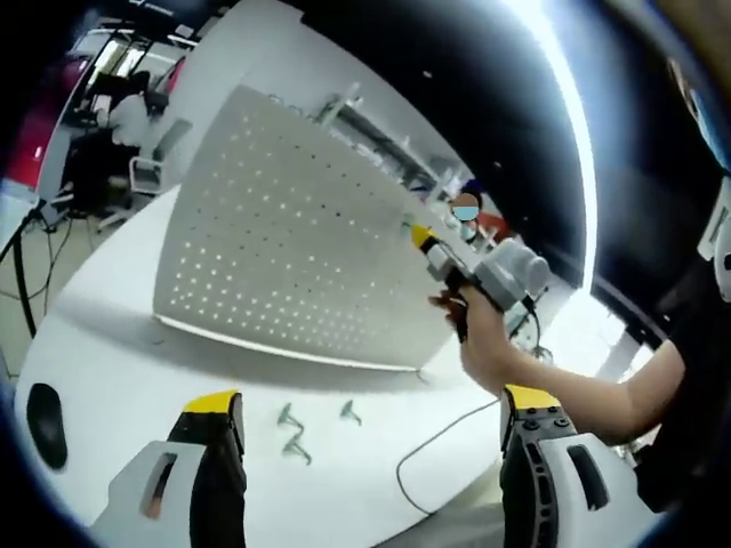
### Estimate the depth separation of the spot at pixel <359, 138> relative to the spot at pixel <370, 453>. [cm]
Looks like 208.3 cm.

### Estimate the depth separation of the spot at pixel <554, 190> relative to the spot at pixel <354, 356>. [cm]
Looks like 195.7 cm.

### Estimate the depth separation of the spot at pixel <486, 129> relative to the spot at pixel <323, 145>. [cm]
Looks like 208.2 cm.

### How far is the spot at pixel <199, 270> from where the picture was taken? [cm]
The camera is 28.5 cm from the spot at pixel <199, 270>.

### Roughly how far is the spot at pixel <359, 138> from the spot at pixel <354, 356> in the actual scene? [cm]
Around 258.8 cm.

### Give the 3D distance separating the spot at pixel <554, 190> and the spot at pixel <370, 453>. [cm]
roughly 369.8 cm

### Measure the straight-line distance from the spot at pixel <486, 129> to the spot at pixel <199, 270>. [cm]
My estimate is 326.6 cm.

